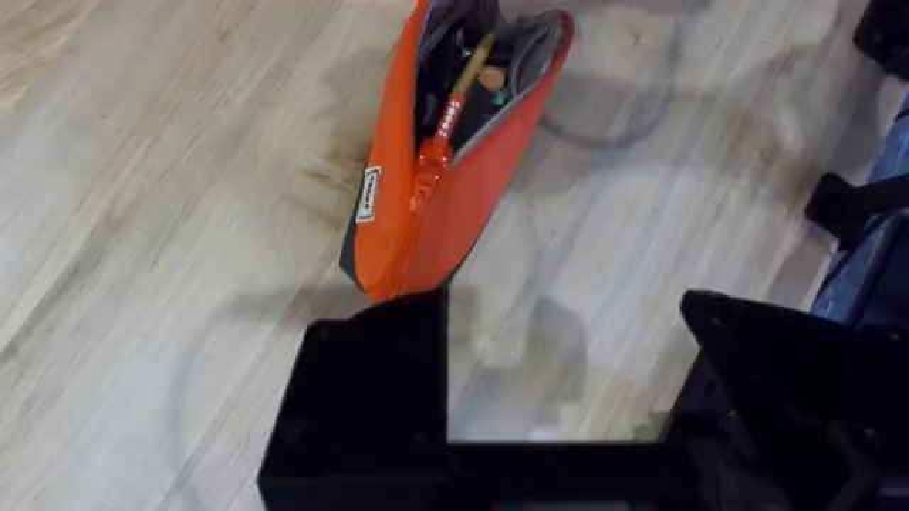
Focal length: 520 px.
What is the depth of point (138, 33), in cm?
36.8
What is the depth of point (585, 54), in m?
0.423
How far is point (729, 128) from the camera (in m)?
0.437
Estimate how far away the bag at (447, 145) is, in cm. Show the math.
Real size ≈ 9.2 cm
Opposite edges: (378, 116), (512, 174)
Size in pixels = sqrt((512 - 378)^2 + (174 - 116)^2) = 146 px
Depth = focal length * real size / size in pixels = 520 * 9.2 / 146 = 32.8 cm
